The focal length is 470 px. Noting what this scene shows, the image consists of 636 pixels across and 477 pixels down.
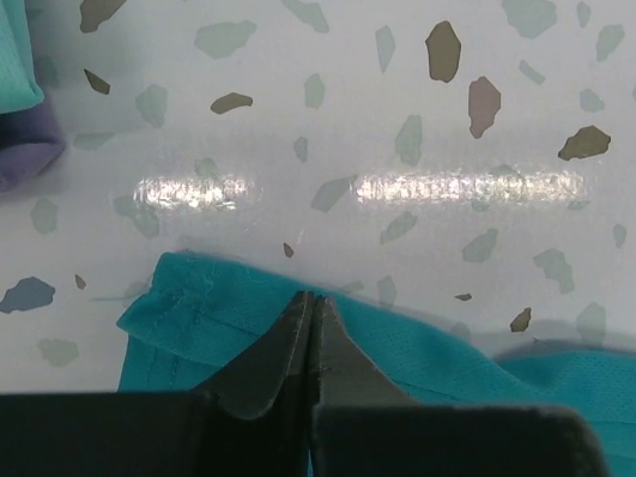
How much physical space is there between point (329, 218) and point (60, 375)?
4.27 inches

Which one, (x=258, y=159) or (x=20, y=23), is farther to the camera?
(x=258, y=159)

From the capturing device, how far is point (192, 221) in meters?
0.162

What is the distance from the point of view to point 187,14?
156 millimetres

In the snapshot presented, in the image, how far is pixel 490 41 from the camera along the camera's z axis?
157 millimetres

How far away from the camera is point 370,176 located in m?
0.161

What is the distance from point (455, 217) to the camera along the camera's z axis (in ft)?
0.533

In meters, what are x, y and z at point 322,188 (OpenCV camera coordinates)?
(0.002, -0.017, 0.161)

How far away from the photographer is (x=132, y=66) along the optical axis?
6.19 inches

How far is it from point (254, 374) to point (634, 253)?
15.1cm

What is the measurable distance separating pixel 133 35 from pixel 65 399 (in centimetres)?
15.2

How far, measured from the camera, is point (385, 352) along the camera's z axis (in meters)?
0.160

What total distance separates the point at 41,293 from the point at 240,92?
0.097 m

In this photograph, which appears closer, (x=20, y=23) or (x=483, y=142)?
(x=20, y=23)

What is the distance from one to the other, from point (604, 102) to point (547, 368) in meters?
0.096

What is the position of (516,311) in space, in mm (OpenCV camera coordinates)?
(72, 26, 165)

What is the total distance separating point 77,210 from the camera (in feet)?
0.530

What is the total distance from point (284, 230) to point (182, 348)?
51 mm

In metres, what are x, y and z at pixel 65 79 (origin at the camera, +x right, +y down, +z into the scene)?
(-0.084, -0.053, 0.158)

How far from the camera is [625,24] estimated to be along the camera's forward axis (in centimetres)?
15.7
